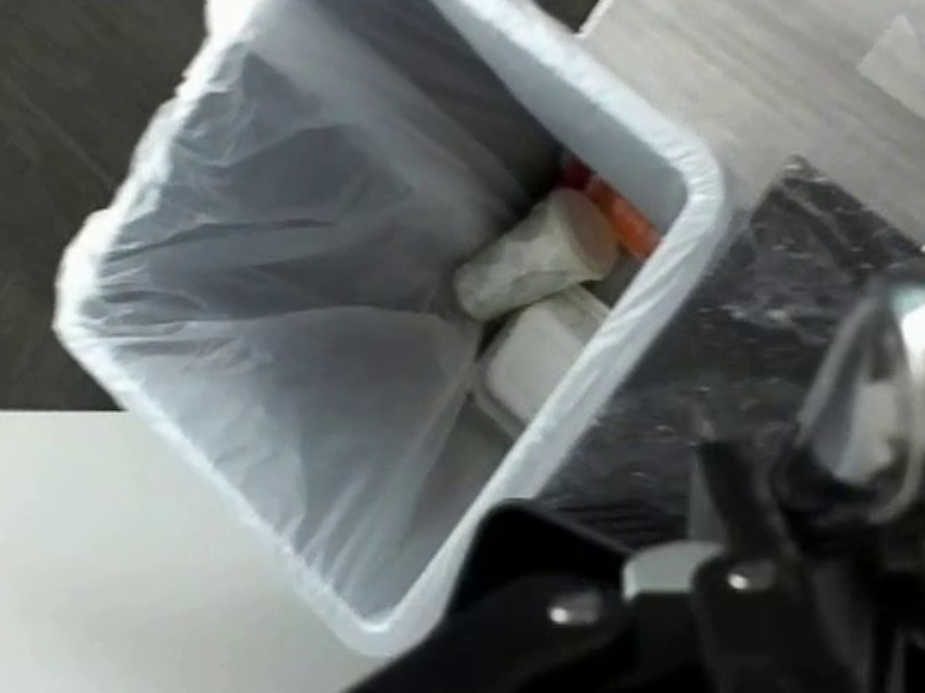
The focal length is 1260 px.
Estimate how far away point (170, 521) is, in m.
1.219
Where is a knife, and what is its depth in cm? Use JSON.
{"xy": [901, 401], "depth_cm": 12.8}
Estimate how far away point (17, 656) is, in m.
0.930
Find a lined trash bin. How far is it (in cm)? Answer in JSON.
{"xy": [285, 247], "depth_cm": 96.5}
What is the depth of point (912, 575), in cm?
13.5
